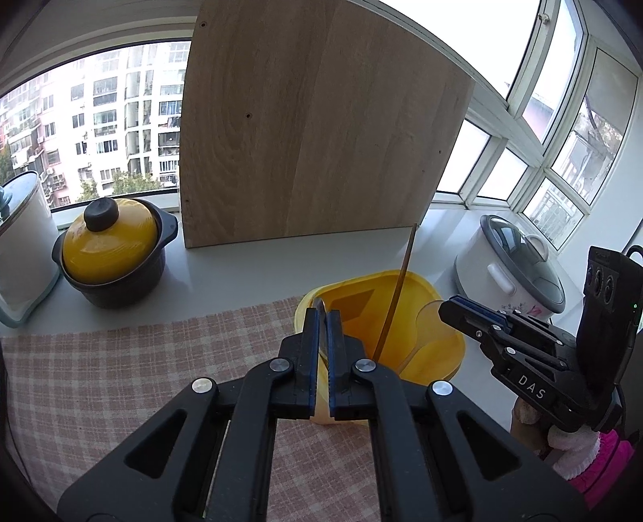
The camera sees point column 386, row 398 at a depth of 6.3 cm.
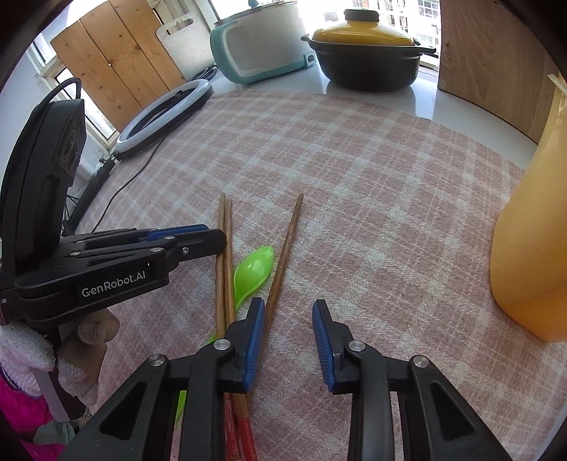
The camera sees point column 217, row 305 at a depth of 14.7 cm.
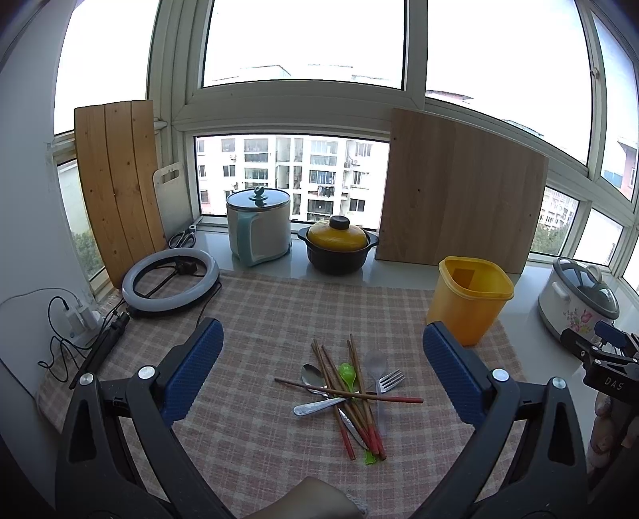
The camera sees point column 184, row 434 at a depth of 22.9 cm.
